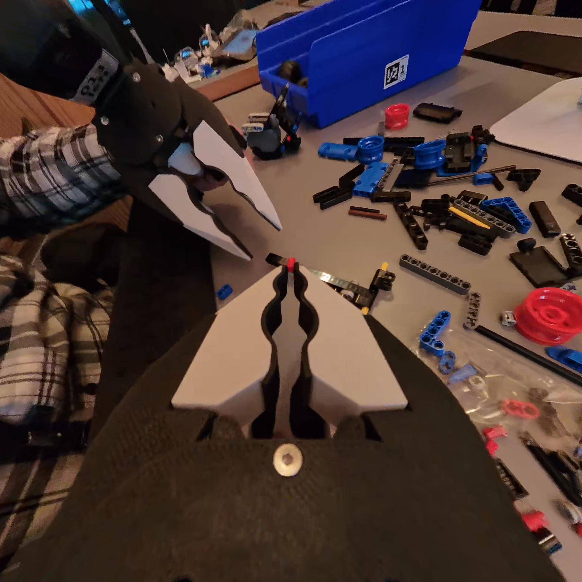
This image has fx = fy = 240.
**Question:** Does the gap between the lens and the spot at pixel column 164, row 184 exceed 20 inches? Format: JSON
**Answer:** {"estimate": false}

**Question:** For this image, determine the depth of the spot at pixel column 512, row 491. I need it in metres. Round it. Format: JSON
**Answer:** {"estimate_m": 0.12}

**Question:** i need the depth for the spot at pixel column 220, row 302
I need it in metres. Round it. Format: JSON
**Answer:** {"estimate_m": 0.23}

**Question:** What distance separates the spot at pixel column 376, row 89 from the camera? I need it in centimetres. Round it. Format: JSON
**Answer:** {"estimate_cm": 38}

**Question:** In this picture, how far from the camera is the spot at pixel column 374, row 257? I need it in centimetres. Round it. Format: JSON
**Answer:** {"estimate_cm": 22}

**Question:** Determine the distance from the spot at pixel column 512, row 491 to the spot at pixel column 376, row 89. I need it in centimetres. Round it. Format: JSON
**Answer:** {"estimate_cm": 49}

